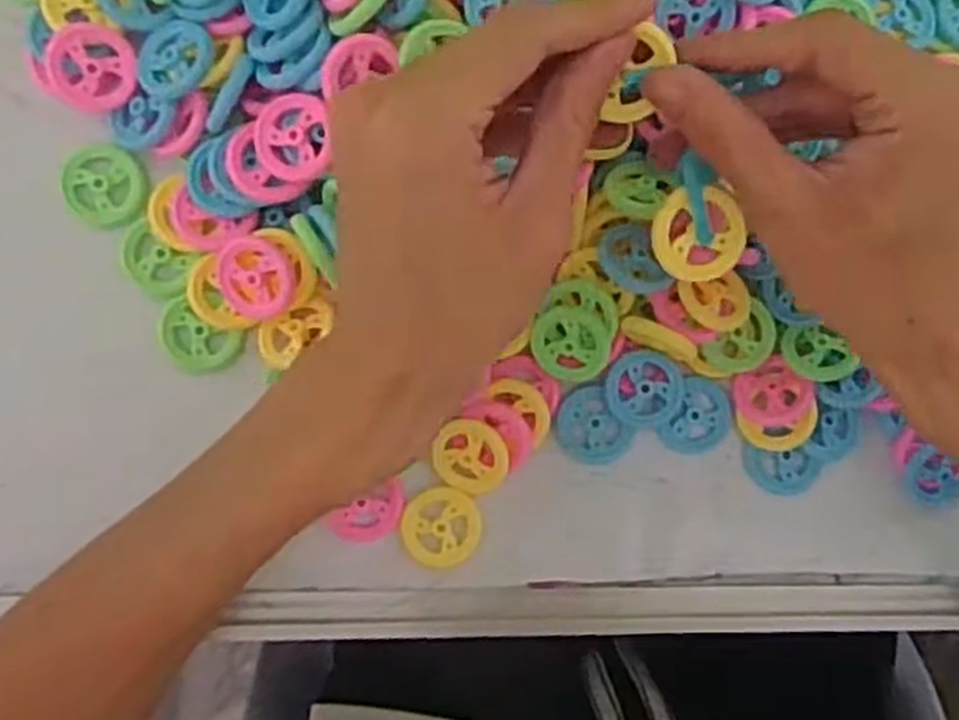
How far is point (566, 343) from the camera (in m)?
0.344
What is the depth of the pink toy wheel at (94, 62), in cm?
33.1
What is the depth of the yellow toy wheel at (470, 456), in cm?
34.8
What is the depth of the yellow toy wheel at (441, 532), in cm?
35.1
